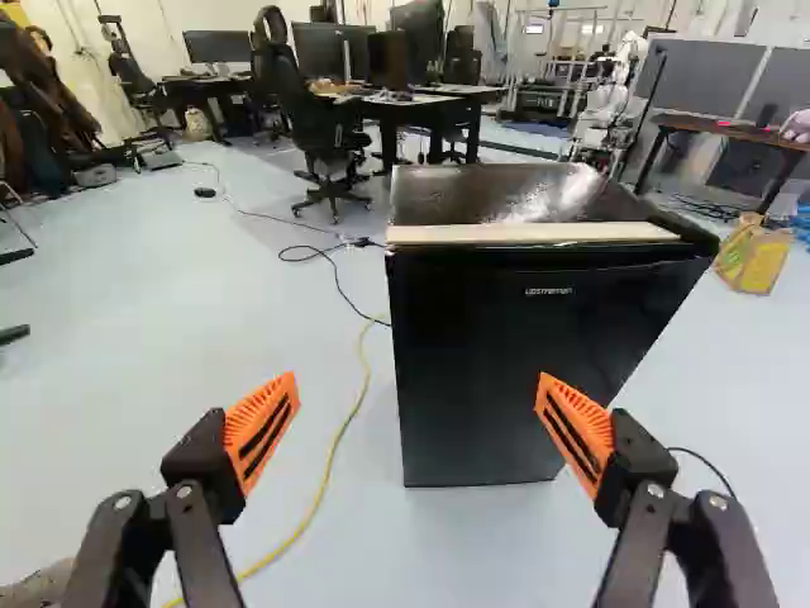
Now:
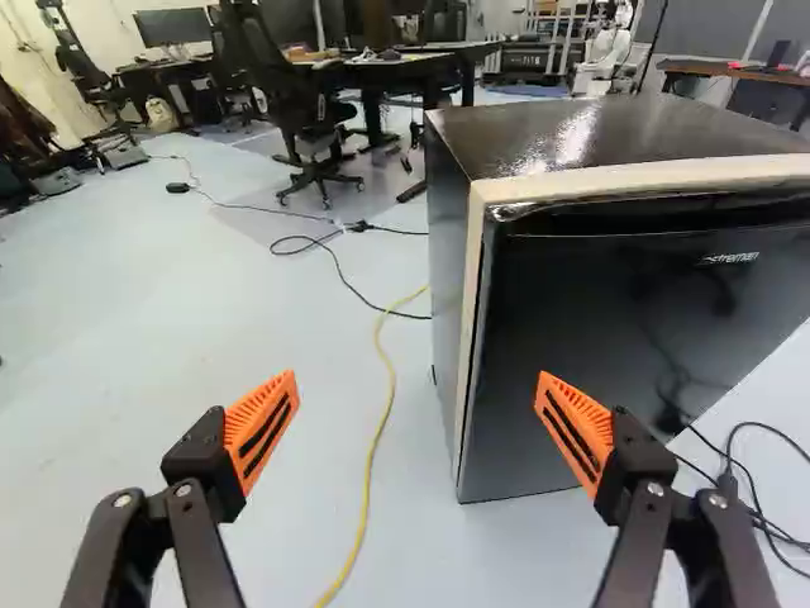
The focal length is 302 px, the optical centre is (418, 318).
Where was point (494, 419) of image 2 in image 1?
[416, 401]
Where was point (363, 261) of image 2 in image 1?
[360, 274]
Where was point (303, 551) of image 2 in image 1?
[266, 510]
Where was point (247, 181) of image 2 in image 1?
[268, 192]
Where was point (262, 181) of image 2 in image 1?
[281, 194]
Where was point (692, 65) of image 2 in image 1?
[684, 121]
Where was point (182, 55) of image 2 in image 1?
[223, 72]
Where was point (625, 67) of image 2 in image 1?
[623, 118]
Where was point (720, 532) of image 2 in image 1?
on the gripper
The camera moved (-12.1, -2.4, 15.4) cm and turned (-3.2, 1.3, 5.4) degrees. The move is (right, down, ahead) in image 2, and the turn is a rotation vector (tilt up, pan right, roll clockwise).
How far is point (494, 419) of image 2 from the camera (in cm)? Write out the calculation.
In image 1: (416, 401)
Lens distortion: small
Without the rotation = (416, 401) rotated by (3.2, -1.3, -5.4) degrees = (416, 383)
Disparity in x = 416 - 494 = -78 px
Pixels from centre = 416 - 418 = -2 px
Depth = (focal length * move right - pixels from centre * move ahead) / disparity = (302 * (-12.1) - (-2) * 15.4) / (-78) = (-3654.2 - (-30.8)) / (-78) = -3623.4 / (-78) = 46.5 cm
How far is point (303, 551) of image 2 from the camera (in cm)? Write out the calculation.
In image 1: (266, 510)
Lens distortion: small
Without the rotation = (266, 510) rotated by (3.2, -1.3, -5.4) degrees = (280, 502)
Disparity in y = 502 - 551 = -49 px
Pixels from centre = 502 - 318 = 184 px
Depth = (focal length * move down - pixels from centre * move ahead) / disparity = (302 * (-2.4) - 184 * 15.4) / (-49) = (-724.8 - 2833.6) / (-49) = -3558.4 / (-49) = 72.6 cm
